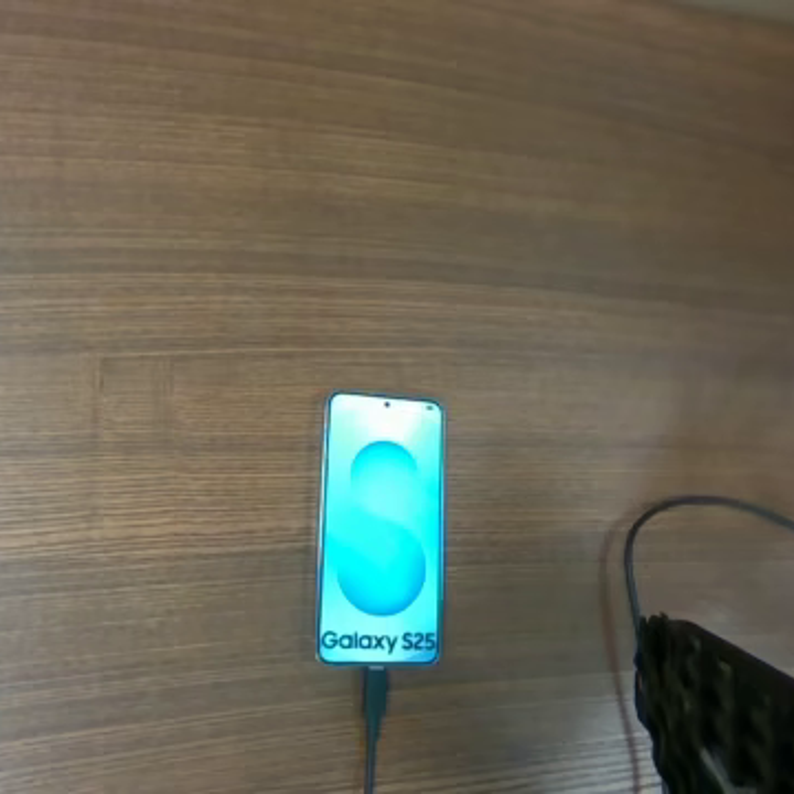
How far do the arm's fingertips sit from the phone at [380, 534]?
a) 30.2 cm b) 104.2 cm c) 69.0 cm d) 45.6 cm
a)
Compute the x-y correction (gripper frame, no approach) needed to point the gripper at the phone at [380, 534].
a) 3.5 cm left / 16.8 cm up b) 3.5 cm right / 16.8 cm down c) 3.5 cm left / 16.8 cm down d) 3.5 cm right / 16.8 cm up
b)
